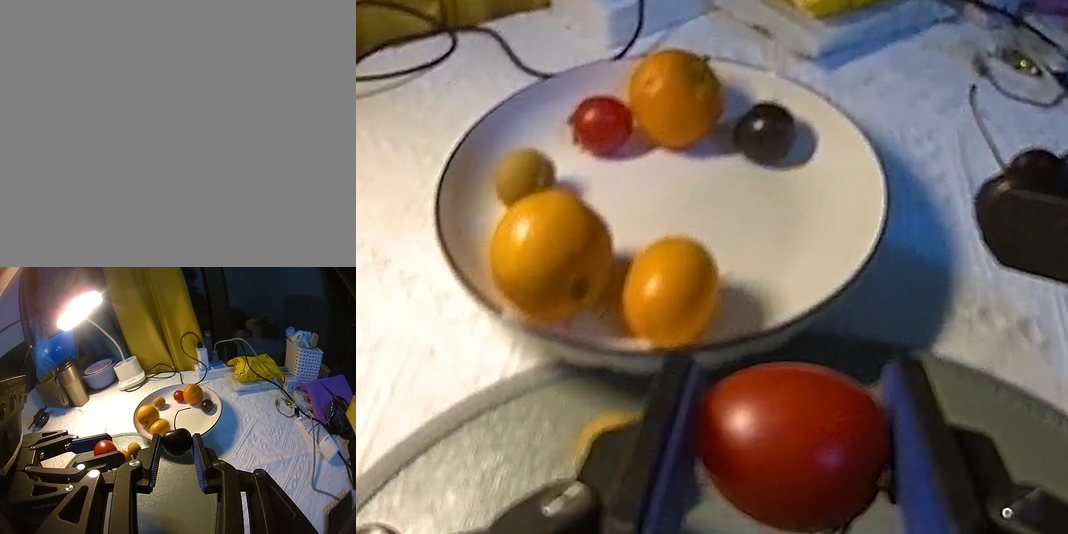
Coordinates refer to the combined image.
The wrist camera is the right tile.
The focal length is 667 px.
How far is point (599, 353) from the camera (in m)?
0.187
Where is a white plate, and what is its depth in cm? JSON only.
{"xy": [826, 207], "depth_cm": 27.6}
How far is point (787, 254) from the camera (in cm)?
26.2
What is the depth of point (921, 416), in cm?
9.9
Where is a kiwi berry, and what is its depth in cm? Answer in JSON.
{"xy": [525, 171], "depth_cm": 24.9}
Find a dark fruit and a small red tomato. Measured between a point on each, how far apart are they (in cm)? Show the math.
Dark fruit: pixel (766, 136), depth ≈ 28.9 cm
Small red tomato: pixel (603, 125), depth ≈ 28.2 cm
Gap across the image ≈ 7.1 cm
Depth gap = 28.9 − 28.2 = 0.7 cm
Distance = √(gap across the image² + depth gap²) = √(7.1² + 0.7²) = 7.1 cm
